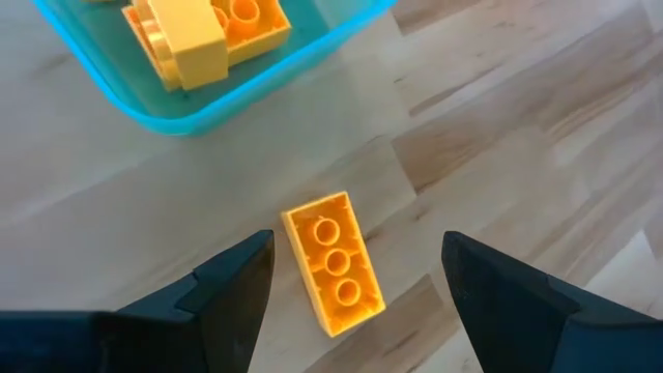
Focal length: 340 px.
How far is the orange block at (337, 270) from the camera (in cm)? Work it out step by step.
Physical size ≈ 6.4 cm
Edge pixels: (313, 202), (356, 324)
Size in pixels = √((356 - 313)² + (324 - 202)²) = 129 px
Distance = focal length × physical size / size in pixels = 340 × 6.4 / 129 = 16.9 cm
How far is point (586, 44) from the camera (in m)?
0.267
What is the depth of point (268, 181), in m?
0.177
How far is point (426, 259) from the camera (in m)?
0.206
